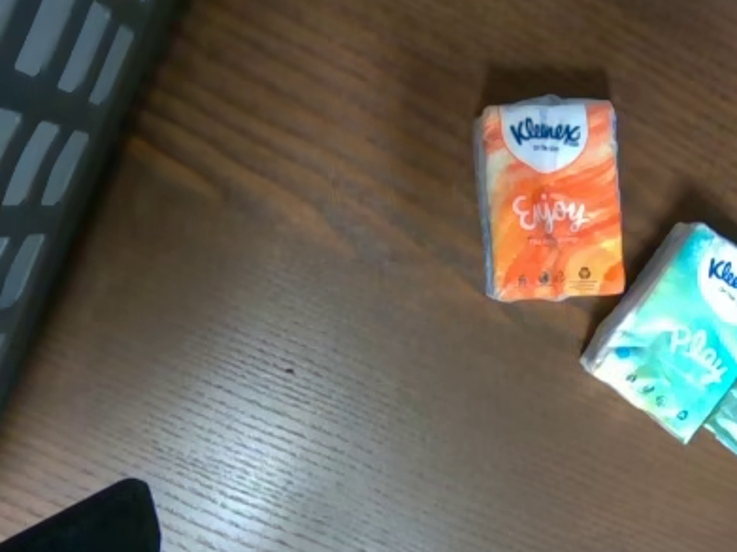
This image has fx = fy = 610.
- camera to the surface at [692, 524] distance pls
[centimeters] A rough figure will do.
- Roughly 26 centimeters
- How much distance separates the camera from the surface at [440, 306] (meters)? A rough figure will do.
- Roughly 0.26 meters
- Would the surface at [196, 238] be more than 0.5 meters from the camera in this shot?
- No
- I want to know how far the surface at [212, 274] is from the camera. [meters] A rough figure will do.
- Roughly 0.26 meters
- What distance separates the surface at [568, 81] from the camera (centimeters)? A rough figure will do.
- Roughly 25 centimeters
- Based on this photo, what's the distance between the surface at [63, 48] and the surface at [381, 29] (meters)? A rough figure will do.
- Roughly 0.12 meters
